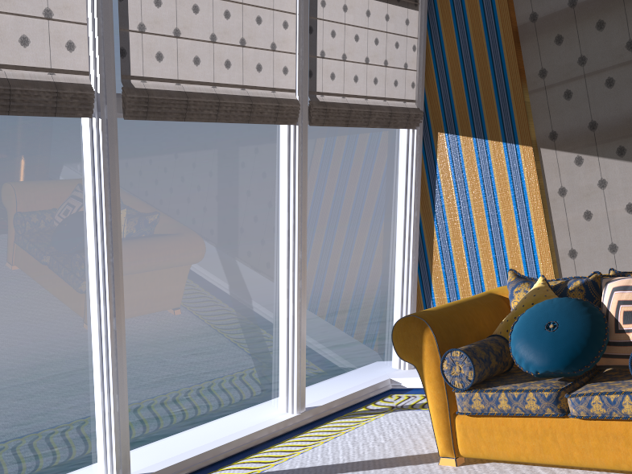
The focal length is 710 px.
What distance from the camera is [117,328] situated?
4.10 metres

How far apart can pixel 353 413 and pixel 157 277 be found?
22.6m

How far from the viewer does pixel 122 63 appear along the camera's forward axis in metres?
4.00

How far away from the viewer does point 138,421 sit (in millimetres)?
26413

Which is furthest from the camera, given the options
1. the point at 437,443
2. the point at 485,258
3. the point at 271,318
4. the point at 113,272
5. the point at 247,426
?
the point at 271,318

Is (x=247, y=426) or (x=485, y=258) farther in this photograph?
(x=247, y=426)

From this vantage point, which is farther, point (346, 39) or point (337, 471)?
point (346, 39)

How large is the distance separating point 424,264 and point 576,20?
2.29m

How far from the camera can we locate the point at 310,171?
1191 inches

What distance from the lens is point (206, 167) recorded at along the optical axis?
28410 mm

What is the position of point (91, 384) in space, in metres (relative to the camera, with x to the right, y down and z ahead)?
(-7.93, 5.22, 25.44)

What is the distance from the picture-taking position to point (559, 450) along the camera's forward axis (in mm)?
3238

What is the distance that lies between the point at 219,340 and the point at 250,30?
957 inches

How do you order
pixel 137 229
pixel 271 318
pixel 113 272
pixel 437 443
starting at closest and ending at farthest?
pixel 437 443
pixel 113 272
pixel 137 229
pixel 271 318

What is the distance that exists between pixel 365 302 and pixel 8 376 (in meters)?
14.3

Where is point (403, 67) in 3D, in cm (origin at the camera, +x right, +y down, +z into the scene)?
(72, -138, 585)

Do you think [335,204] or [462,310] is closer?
[462,310]

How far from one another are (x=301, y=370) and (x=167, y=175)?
76.7 feet

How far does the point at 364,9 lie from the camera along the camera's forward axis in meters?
5.42

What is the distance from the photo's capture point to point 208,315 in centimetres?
2795

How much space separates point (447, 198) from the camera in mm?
5999

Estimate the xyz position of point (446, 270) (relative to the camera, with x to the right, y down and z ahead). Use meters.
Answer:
(1.12, 0.29, 6.07)

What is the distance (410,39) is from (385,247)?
2567 cm
